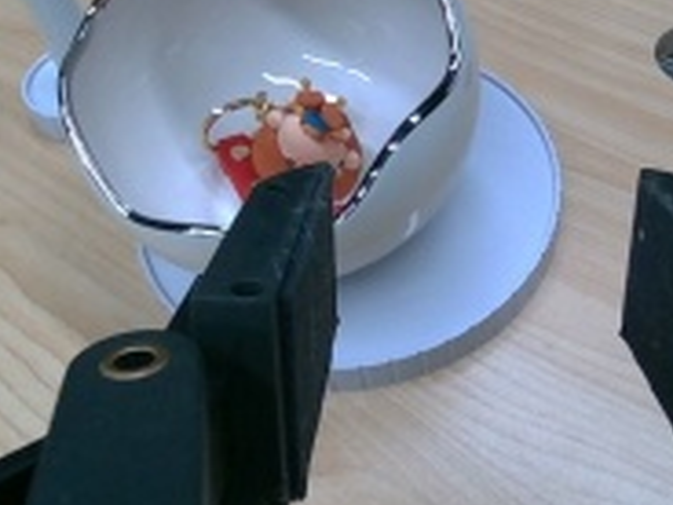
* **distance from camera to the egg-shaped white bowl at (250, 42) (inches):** 12.3
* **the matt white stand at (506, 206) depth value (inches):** 11.7
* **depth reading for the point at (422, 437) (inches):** 10.5
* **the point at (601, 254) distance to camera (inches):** 11.7
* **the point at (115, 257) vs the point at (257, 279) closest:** point at (257, 279)
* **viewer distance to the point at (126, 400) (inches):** 2.6
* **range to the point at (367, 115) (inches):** 11.8
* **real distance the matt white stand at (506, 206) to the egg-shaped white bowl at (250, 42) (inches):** 4.7
